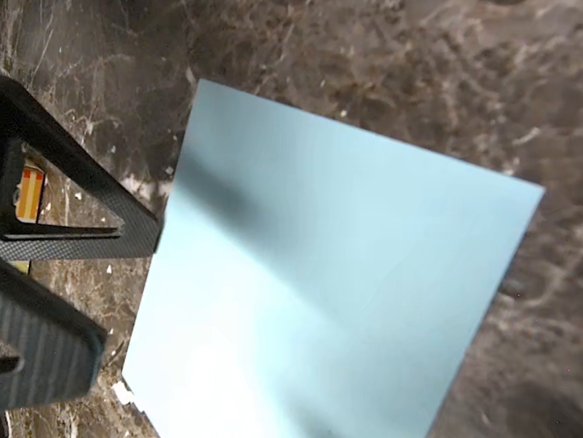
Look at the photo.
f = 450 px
What's the camera's distance to the spot at pixel x=364, y=272?
1. 0.214 m
2. 0.108 m
Answer: 2
How far back from the lens is the spot at pixel x=366, y=253?
1. 0.109 m
2. 0.218 m
3. 0.438 m
4. 0.880 m
Answer: 1
Depth-wise, how much farther is the spot at pixel x=215, y=271 than the spot at pixel x=421, y=401?
1. 0.050 m
2. 0.035 m
Answer: 1
What's the distance from my viewpoint to the spot at pixel x=214, y=381?
1. 0.082 m
2. 0.048 m
3. 0.242 m
4. 0.141 m
Answer: 4
which one closer to camera, the spot at pixel x=155, y=234 or the spot at pixel x=87, y=301?
1. the spot at pixel x=155, y=234
2. the spot at pixel x=87, y=301
Answer: 1
